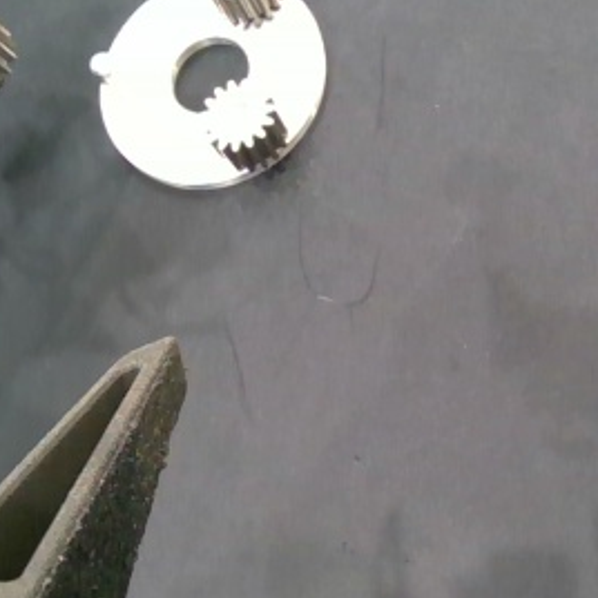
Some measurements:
Does the gear at (x=244, y=123) surpass 4.4 in in width? -> No.
